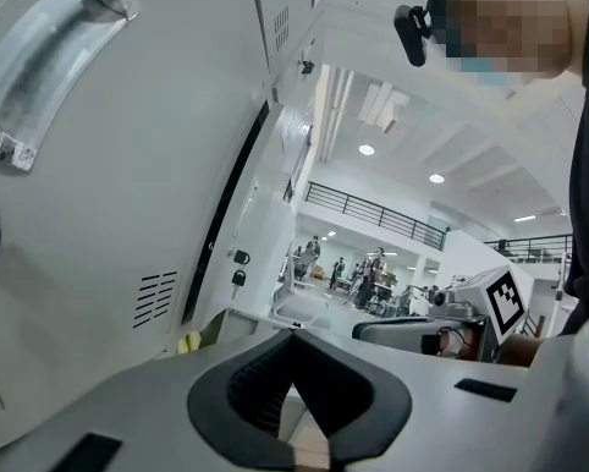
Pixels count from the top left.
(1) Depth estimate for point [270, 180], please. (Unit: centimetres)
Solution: I'd say 45.6 cm.
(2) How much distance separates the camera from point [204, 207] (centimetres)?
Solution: Approximately 23.4 cm.
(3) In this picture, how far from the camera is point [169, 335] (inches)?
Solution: Depth: 8.7 in.
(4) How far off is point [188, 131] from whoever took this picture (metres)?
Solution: Its depth is about 0.149 m.
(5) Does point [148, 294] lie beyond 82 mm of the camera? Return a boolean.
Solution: true
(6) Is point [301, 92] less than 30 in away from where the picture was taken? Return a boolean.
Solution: true
